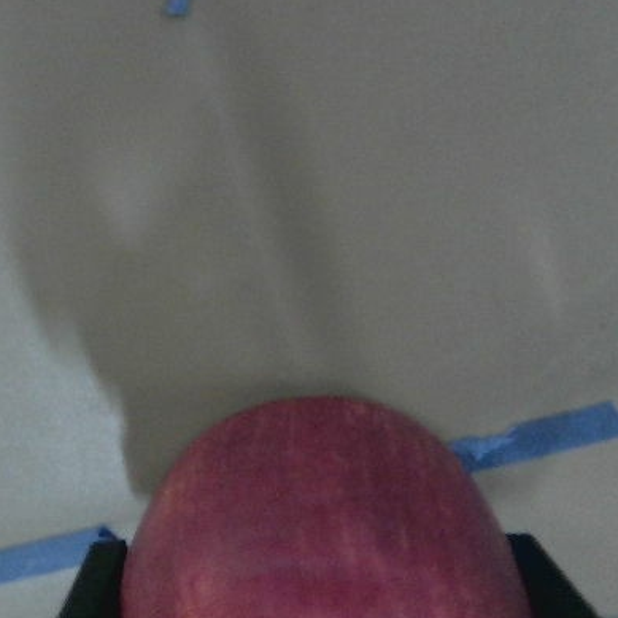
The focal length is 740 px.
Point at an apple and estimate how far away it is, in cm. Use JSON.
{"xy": [316, 542], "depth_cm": 11.9}
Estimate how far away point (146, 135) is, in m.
0.127
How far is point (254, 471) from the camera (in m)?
0.133
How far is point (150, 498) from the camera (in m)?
0.160
